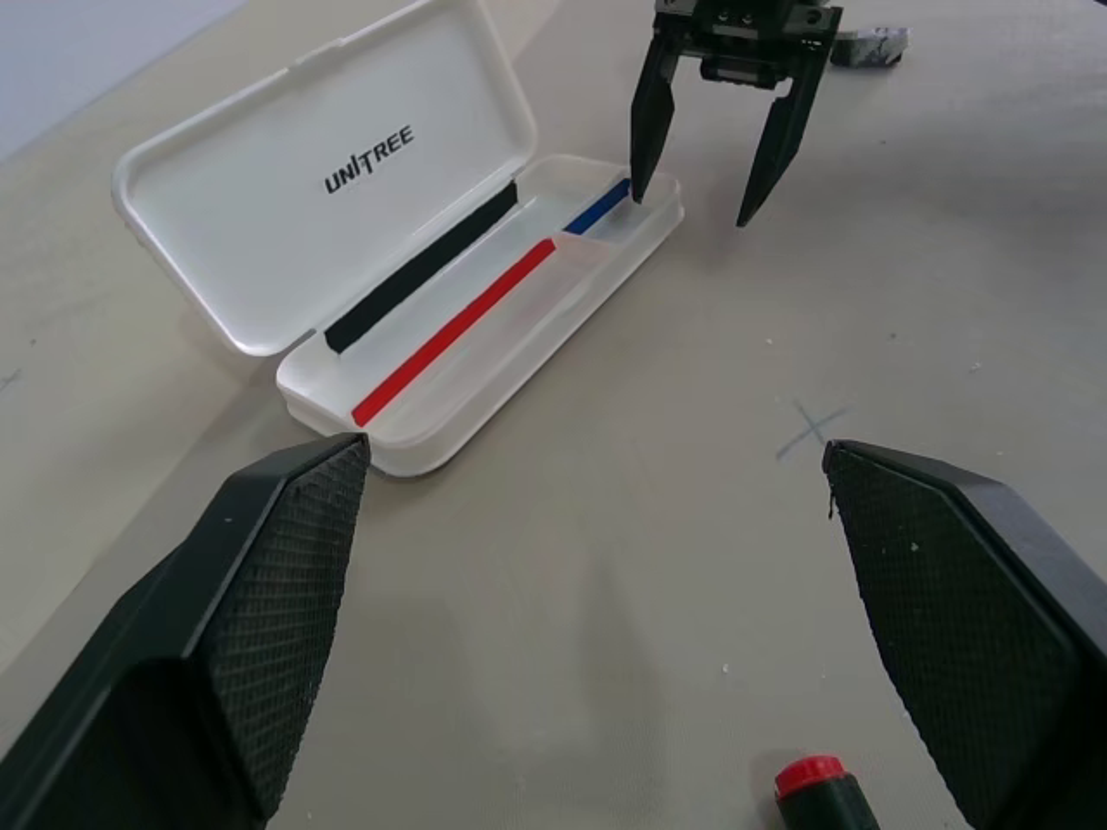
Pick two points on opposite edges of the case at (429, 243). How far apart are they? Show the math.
True size ~ 15.1 cm
Edges: (265, 79), (545, 359)
Size in pixels = sqrt((545 - 265)**2 + (359 - 79)**2) = 396 px
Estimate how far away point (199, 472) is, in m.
0.282
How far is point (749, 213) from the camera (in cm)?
29.7
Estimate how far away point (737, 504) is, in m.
0.210
